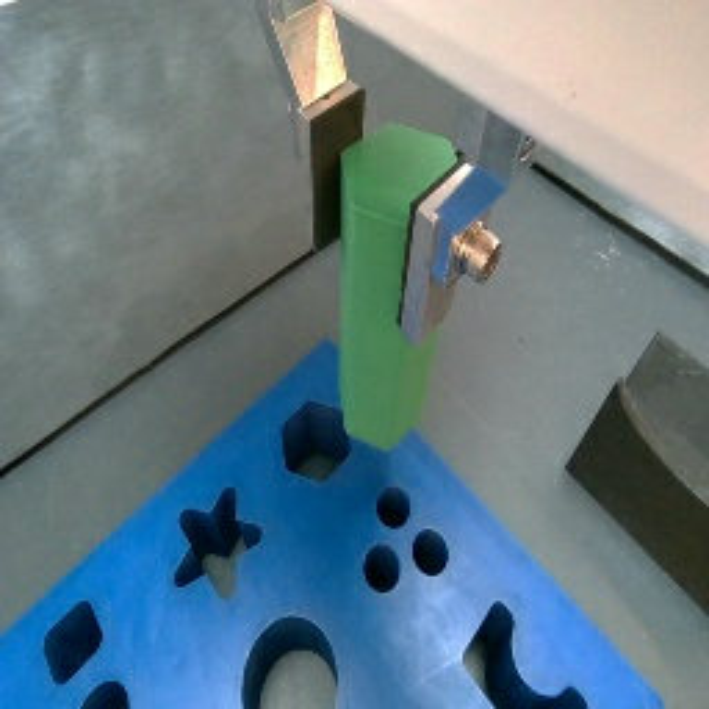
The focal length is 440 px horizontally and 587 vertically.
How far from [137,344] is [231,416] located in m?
0.09

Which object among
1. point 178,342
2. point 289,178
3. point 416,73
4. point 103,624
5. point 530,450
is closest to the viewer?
point 103,624

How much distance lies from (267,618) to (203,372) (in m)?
0.18

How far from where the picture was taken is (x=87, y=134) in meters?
0.32

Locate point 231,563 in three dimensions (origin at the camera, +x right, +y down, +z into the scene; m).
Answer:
(-0.072, 0.096, 0.270)

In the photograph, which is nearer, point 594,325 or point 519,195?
point 594,325

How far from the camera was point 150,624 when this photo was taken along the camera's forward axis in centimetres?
20.8

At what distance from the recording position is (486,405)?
0.33 metres

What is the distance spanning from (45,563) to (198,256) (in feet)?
0.64

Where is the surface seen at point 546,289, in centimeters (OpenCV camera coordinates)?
(18.4, -4.7, 39.5)

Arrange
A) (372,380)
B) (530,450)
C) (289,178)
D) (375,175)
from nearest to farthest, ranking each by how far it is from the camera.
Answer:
(375,175)
(372,380)
(530,450)
(289,178)

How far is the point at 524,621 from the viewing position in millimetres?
210

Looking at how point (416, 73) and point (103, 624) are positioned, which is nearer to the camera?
point (103, 624)

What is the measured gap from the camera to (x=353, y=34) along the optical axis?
1.336ft

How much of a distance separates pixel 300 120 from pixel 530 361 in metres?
0.28

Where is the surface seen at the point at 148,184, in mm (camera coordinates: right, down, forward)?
(-155, -102, 337)

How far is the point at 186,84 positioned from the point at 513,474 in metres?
0.34

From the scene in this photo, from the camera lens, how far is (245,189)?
37.4 centimetres

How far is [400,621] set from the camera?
21.0cm

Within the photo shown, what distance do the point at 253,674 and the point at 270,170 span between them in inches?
11.69

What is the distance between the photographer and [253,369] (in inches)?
13.69

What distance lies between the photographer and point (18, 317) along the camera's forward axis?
299 millimetres

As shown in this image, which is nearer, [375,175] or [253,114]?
[375,175]
